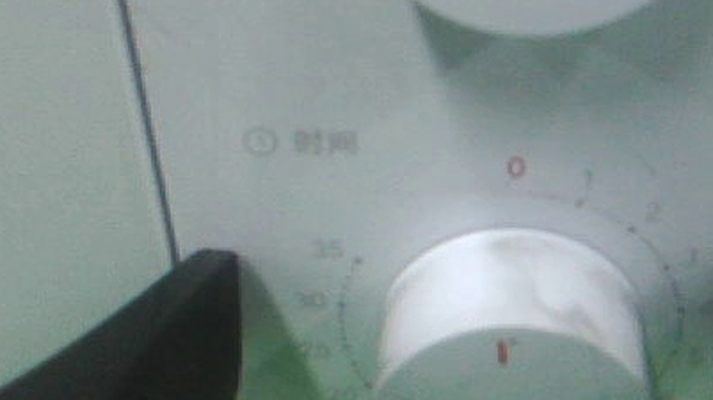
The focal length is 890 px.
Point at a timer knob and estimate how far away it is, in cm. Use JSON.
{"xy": [518, 361], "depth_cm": 10.8}
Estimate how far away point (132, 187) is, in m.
0.115
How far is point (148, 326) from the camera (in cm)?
9.0
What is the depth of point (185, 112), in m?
0.109
